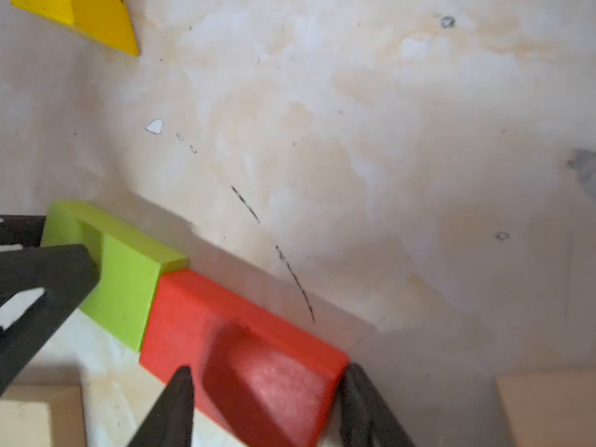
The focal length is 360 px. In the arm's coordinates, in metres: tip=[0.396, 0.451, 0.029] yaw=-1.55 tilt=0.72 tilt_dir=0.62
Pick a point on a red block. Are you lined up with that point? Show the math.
Red block: pixel (242, 343)
Where the gripper would land, going straight down: (257, 392)
Offset right in the picture: about -0.004 m
Offset up in the picture: about 0.012 m
Picture right, in the arm's axes = (cos(yaw), sin(yaw)) = (cos(-1.55), sin(-1.55)) = (0.021, -1.000)
Picture up, in the arm's axes = (-sin(yaw), cos(yaw)) = (1.000, 0.021)
Move = offset right * picture right + offset up * picture up = -0.004 * (0.021, -1.000) + 0.012 * (1.000, 0.021) = (0.012, 0.004) m
Goal = tip + move = (0.396, 0.451) + (0.012, 0.004) = (0.408, 0.455) m
Length of the move = sqrt(0.012^2 + 0.004^2) = 0.013 m
Lined up (within 0.02 m)? 0.013 < 0.02, so yes
